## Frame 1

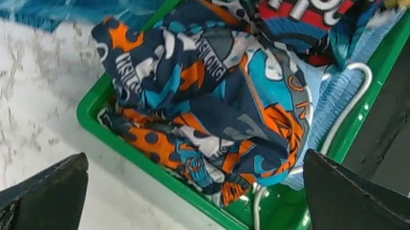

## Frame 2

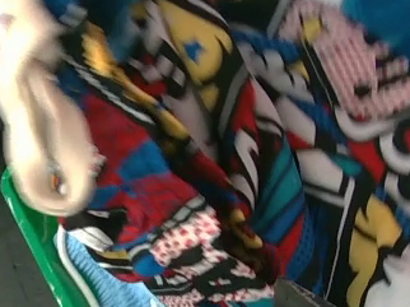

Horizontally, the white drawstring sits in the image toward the left.
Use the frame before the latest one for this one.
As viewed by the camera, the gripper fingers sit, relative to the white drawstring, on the left.
